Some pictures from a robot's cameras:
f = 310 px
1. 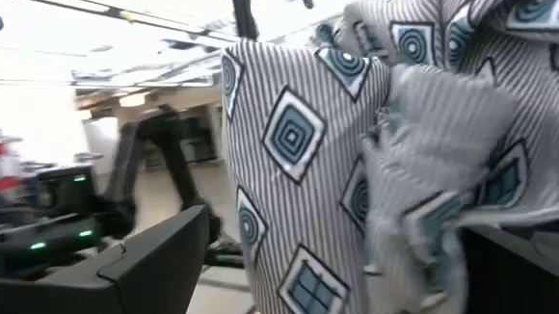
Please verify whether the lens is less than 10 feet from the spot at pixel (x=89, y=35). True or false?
false
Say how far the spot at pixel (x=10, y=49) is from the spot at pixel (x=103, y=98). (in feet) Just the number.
3.6
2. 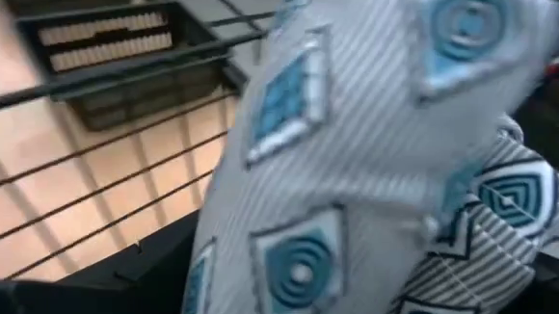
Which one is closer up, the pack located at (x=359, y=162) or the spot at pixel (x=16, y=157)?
pack located at (x=359, y=162)
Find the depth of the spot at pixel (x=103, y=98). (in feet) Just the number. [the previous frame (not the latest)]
14.4
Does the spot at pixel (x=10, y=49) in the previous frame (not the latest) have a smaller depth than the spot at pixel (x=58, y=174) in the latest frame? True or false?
false
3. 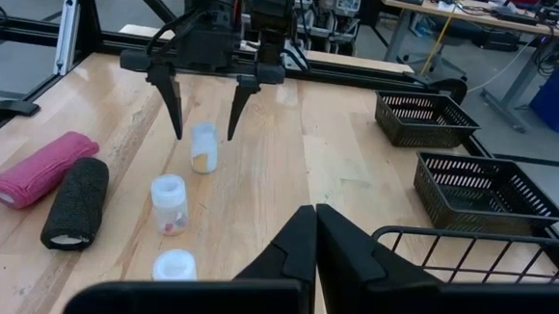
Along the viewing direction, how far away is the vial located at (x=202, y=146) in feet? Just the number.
1.3
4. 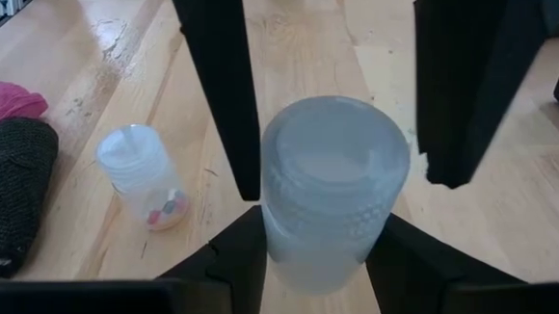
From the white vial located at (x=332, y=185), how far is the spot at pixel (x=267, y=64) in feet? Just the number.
0.9
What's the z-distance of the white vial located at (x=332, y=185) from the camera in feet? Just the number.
0.2
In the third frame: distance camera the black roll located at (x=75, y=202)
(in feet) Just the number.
1.0
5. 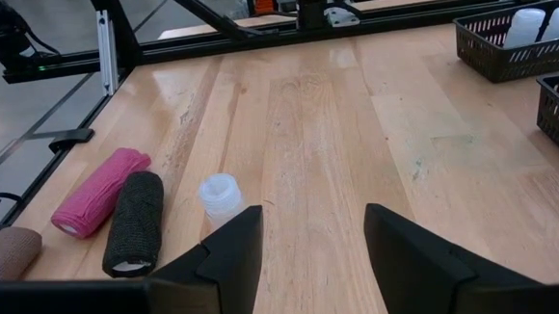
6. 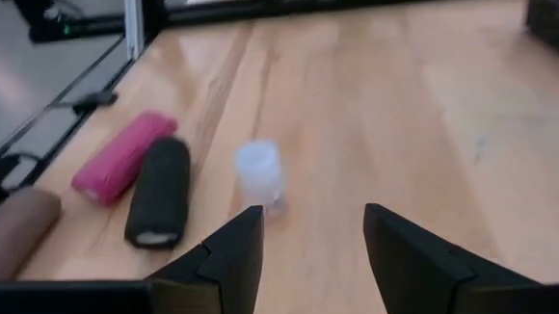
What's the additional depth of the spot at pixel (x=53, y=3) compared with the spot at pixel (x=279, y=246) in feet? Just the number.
1.3
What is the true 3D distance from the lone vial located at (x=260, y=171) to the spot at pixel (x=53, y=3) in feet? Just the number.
2.2
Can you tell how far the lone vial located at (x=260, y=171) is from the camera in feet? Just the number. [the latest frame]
0.7
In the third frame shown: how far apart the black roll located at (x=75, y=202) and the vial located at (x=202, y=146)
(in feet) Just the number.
0.5
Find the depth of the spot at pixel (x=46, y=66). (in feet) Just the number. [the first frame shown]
13.3
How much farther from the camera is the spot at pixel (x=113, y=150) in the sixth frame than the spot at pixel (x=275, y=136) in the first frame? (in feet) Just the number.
0.7
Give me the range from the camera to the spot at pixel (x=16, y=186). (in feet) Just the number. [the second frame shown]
0.8
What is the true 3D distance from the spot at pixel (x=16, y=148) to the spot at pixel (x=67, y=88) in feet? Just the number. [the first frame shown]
3.2
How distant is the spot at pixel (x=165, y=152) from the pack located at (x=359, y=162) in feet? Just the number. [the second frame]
0.9
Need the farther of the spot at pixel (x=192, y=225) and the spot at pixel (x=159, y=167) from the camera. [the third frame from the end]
spot at pixel (x=192, y=225)
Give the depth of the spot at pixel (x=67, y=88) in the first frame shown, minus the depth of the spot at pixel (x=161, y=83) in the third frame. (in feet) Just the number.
12.7
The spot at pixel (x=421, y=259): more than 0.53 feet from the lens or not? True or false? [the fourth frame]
false
